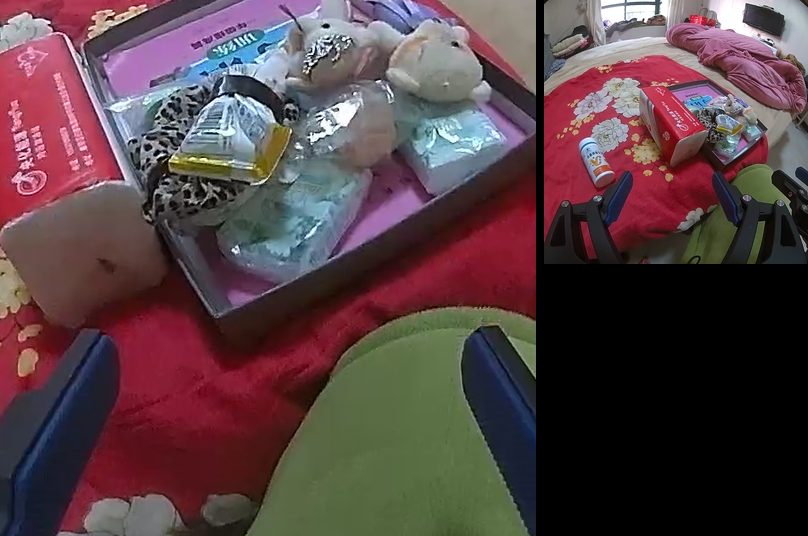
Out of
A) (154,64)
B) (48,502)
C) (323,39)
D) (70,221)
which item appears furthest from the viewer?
(154,64)

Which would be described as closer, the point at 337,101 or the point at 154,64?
the point at 337,101

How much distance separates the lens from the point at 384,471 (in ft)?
0.599

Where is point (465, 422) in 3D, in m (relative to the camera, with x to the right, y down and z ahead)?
(0.070, 0.057, 0.183)

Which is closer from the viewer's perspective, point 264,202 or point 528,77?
point 264,202

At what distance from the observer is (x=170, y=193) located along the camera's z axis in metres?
0.259

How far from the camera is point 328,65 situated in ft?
0.915

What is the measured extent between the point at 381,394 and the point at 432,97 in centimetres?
16.9

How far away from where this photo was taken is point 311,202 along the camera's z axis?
282mm

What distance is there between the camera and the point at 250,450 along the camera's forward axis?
264 mm

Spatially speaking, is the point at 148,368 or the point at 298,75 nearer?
the point at 148,368

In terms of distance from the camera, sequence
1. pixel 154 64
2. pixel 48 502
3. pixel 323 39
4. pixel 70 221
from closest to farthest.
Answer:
1. pixel 48 502
2. pixel 70 221
3. pixel 323 39
4. pixel 154 64

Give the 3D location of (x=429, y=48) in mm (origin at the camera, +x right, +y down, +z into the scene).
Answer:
(91, -121, 277)

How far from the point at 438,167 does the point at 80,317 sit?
218mm

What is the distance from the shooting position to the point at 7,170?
260mm

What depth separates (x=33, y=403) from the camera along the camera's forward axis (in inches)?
3.66

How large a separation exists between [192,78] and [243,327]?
9.06 inches

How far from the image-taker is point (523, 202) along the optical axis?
291mm

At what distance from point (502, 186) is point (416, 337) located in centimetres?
11.6

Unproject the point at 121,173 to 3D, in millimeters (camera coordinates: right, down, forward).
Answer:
(-72, -45, 256)

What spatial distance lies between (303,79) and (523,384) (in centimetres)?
23.9

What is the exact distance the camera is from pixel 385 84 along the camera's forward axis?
0.285m

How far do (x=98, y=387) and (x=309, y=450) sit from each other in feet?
0.452
